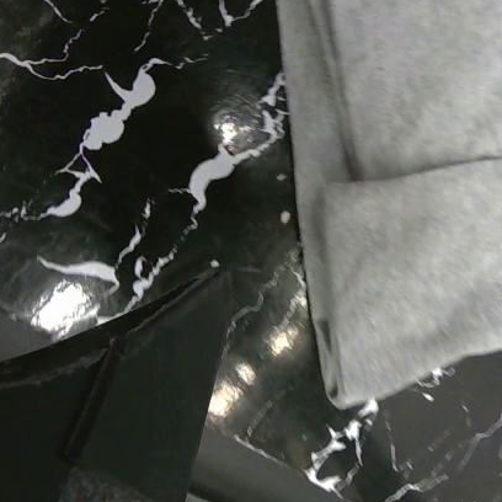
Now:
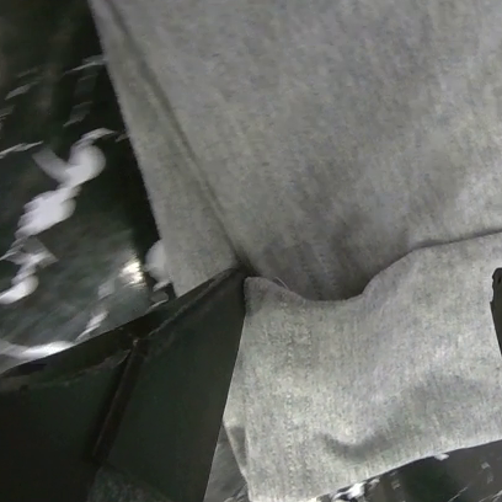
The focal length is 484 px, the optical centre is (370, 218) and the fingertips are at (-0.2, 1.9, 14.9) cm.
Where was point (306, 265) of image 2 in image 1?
[398, 163]
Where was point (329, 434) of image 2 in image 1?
[399, 330]
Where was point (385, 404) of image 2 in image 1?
[443, 301]
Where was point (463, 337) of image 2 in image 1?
out of view
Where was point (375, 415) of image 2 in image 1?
[435, 311]
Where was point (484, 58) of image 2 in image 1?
out of view
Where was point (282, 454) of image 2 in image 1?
[364, 356]
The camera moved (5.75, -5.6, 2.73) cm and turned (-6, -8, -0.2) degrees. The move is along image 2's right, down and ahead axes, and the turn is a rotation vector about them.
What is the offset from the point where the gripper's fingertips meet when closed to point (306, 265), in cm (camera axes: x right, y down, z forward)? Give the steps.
In image 1: (398, 163)
Lens distortion: small
With the camera's turn undone = (398, 163) rotated by (6, 8, 0.2) degrees = (468, 109)
Parallax in x = 468 - 306 = 162 px
Pixels from centre = 468 - 370 = 98 px
Depth = (focal length * move right - pixels from centre * move ahead) / parallax = (484 * 5.75 - 98 * 2.73) / 162 = (2783 - 267.54) / 162 = 2515.46 / 162 = 15.5 cm
Right of the camera = (x - centre x) * depth / focal length = (306 - 370) * 15.5 / 484 = -2.0 cm
Down from the camera = (y - centre y) * depth / focal length = (265 - 218) * 15.5 / 484 = 1.5 cm
Offset = (right, down, depth) - fingertips = (-2.0, 1.5, 15.5) - (-0.2, 1.9, 14.9) = (-1.8, -0.4, 0.6) cm
Between the fingers? maybe
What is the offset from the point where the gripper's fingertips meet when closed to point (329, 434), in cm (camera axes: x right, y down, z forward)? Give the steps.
In image 1: (399, 330)
Lens distortion: small
With the camera's turn undone = (399, 330) rotated by (6, 8, 0.2) degrees = (466, 279)
Parallax in y = 279 - 434 = -155 px
Pixels from centre = 279 - 218 = 61 px
Depth = (focal length * move down - pixels from centre * move ahead) / parallax = (484 * (-5.6) - 61 * 2.73) / (-155) = (-2710.4 - 166.53) / (-155) = -2876.93 / (-155) = 18.6 cm
Right of the camera = (x - centre x) * depth / focal length = (329 - 370) * 18.6 / 484 = -1.6 cm
Down from the camera = (y - centre y) * depth / focal length = (434 - 218) * 18.6 / 484 = 8.3 cm
Offset = (right, down, depth) - fingertips = (-1.6, 8.3, 18.6) - (-0.2, 1.9, 14.9) = (-1.4, 6.4, 3.7) cm
Between the fingers? no
